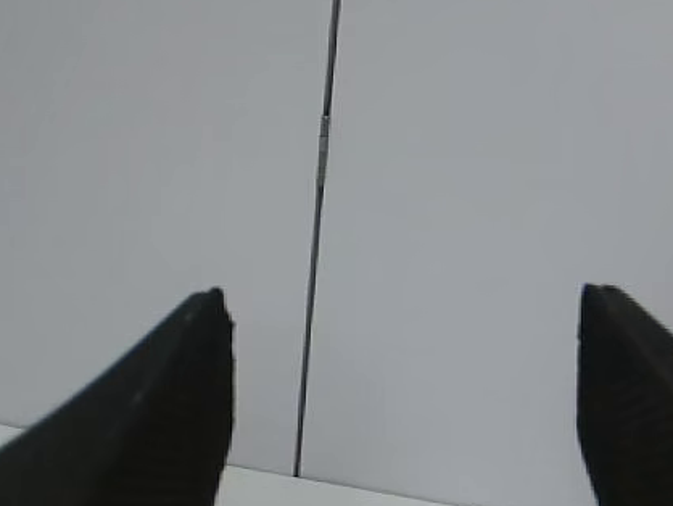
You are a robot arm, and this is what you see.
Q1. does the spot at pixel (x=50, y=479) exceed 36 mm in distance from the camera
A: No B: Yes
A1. B

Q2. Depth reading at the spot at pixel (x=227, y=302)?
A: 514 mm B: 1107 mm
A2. A

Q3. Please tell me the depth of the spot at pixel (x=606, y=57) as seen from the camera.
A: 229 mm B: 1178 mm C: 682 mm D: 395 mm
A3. D

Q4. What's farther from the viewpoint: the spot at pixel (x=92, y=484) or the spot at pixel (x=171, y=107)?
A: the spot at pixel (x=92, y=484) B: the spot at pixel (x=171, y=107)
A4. B

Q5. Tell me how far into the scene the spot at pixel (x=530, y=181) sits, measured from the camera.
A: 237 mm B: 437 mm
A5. B

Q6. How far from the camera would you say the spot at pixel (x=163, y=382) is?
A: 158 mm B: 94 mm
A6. B

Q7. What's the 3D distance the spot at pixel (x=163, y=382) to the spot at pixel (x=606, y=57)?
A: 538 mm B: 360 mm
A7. B

